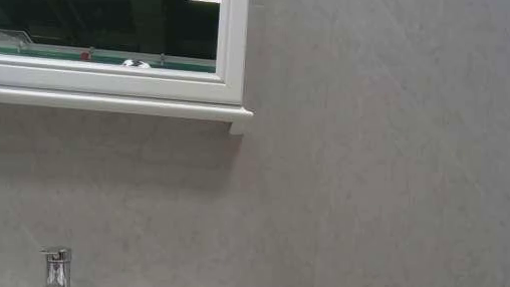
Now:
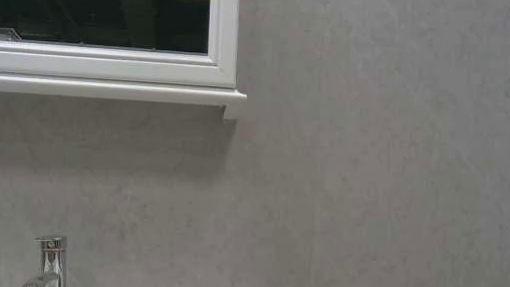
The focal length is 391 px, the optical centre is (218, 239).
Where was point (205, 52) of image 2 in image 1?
[213, 68]
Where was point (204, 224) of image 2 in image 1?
[208, 237]
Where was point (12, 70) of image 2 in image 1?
[22, 84]
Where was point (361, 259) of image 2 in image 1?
[364, 275]
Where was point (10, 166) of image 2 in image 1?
[18, 176]
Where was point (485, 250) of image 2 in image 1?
[488, 269]
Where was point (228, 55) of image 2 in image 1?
[235, 73]
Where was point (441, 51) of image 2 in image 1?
[448, 70]
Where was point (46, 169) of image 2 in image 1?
[53, 180]
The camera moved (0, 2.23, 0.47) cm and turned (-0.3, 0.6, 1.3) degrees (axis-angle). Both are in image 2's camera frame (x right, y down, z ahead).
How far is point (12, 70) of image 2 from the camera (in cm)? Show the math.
Same point in image 1: (22, 84)
Lens distortion: small
With the camera's turn undone = (22, 84) rotated by (0.3, -0.6, -1.3) degrees = (13, 85)
Disparity in y = 85 - 70 = 15 px
Pixels from centre = 85 - 239 = -154 px
Depth = (focal length * move down - pixels from centre * move ahead) / disparity = (391 * 2.23 - (-154) * 0.47) / 15 = (871.93 - (-72.38)) / 15 = 944.31 / 15 = 63.0 cm
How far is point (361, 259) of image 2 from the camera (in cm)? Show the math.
Same point in image 1: (364, 275)
Lens distortion: small
With the camera's turn undone = (364, 275) rotated by (0.3, -0.6, -1.3) degrees = (360, 270)
Disparity in y = 270 - 259 = 11 px
Pixels from centre = 270 - 239 = 31 px
Depth = (focal length * move down - pixels from centre * move ahead) / disparity = (391 * 2.23 - 31 * 0.47) / 11 = (871.93 - 14.57) / 11 = 857.36 / 11 = 77.9 cm
